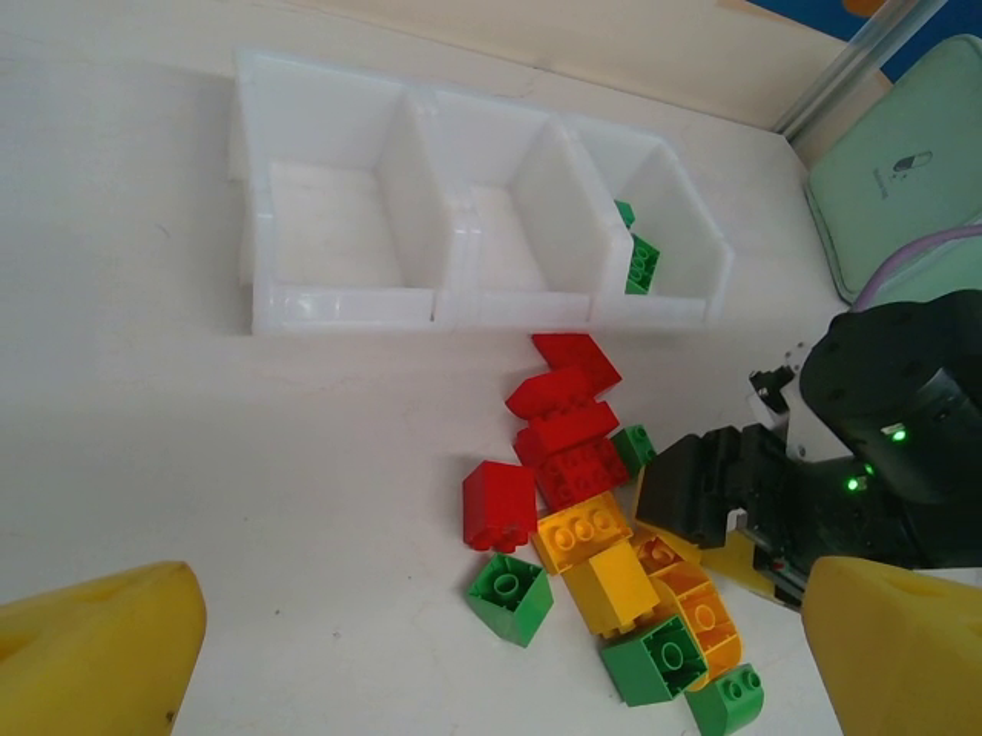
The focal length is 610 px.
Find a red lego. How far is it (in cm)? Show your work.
Location: (499, 491)
Opposite edges: (500, 463), (500, 551)
Apparent size = 551 - 463 = 88 px
Real size: about 4.8 cm
Depth = focal length * real size / apparent size = 610 * 4.8 / 88 = 33.3 cm
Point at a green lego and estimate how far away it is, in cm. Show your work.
Location: (510, 594)
Opposite edges: (478, 574), (543, 617)
Apparent size = sqrt((543 - 478)^2 + (617 - 574)^2) = 78 px
Real size: about 4.0 cm
Depth = focal length * real size / apparent size = 610 * 4.0 / 78 = 31.3 cm
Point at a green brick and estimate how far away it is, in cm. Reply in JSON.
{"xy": [728, 704], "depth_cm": 32.1}
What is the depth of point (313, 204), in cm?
42.3
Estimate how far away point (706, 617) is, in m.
0.332
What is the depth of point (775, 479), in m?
0.303
